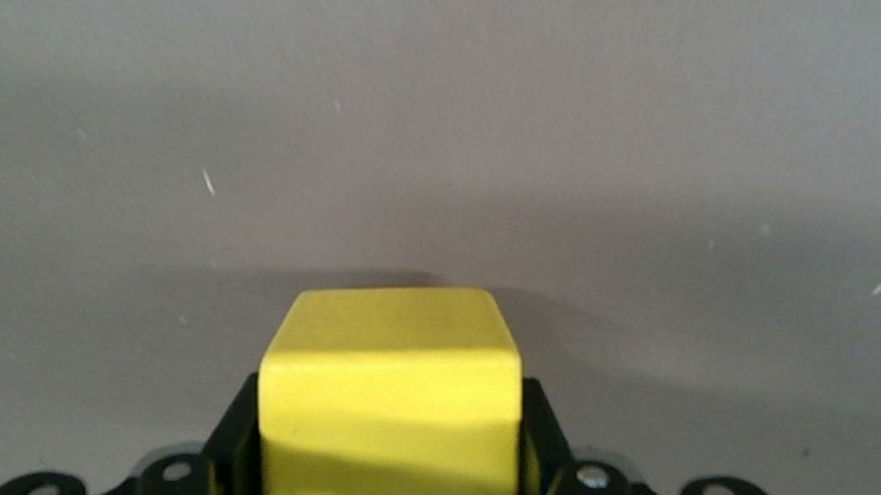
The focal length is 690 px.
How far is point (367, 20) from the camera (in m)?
0.19
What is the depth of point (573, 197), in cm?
19.3
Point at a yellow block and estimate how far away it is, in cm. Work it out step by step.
Position in the image: (389, 384)
Endpoints: (263, 438), (516, 438)
Apparent size = 516 − 263 = 253 px
Actual size ≈ 4.9 cm
Depth = focal length × actual size ÷ apparent size = 690 × 4.9 ÷ 253 = 13.4 cm
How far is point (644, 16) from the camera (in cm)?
18.5
